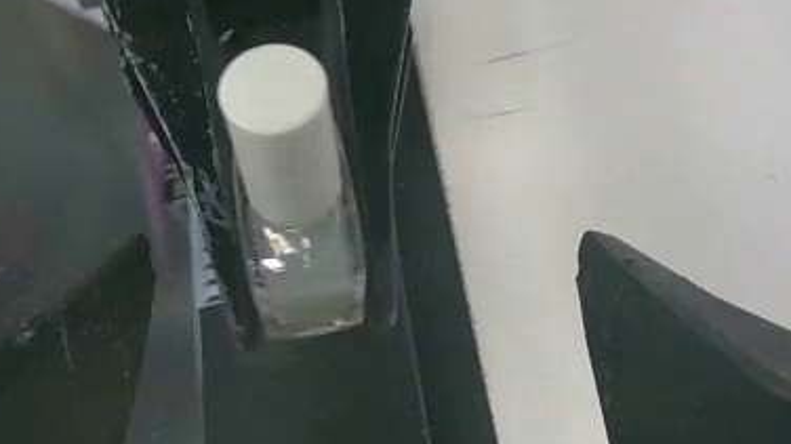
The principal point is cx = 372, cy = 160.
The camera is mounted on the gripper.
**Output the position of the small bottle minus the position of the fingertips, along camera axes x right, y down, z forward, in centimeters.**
(-1.1, -0.7, -1.3)

